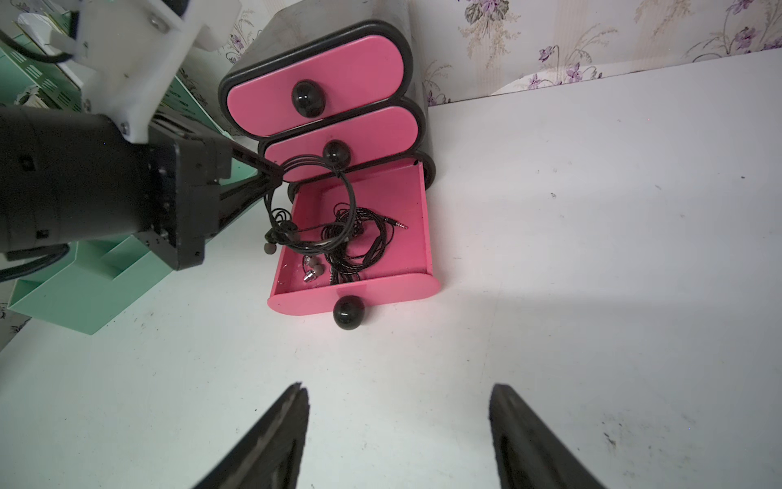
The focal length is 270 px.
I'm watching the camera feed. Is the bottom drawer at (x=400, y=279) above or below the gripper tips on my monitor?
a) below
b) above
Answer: b) above
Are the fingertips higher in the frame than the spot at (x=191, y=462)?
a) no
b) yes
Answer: b) yes
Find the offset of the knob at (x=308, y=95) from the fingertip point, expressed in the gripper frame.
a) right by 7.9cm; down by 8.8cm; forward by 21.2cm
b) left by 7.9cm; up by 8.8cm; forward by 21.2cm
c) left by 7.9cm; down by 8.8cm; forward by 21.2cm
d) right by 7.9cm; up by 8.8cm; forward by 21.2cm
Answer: b) left by 7.9cm; up by 8.8cm; forward by 21.2cm
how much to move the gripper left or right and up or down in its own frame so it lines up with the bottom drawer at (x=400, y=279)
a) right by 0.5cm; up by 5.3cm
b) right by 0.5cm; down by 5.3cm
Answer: b) right by 0.5cm; down by 5.3cm
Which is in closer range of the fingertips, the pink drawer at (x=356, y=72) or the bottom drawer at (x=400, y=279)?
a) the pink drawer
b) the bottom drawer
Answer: b) the bottom drawer
